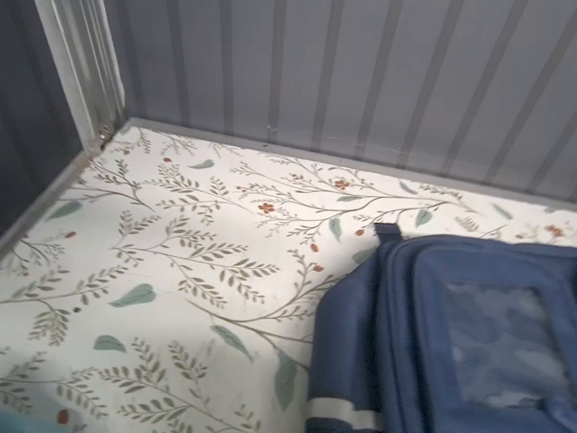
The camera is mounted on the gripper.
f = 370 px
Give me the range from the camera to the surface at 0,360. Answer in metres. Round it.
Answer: I'd say 0.24 metres.
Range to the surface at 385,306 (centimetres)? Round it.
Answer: It's about 24 centimetres away.
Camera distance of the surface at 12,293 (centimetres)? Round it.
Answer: Depth: 28 centimetres.
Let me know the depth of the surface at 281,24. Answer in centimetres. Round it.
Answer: It's 40 centimetres away.
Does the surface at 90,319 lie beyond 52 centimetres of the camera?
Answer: no
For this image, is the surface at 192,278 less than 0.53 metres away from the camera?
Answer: yes
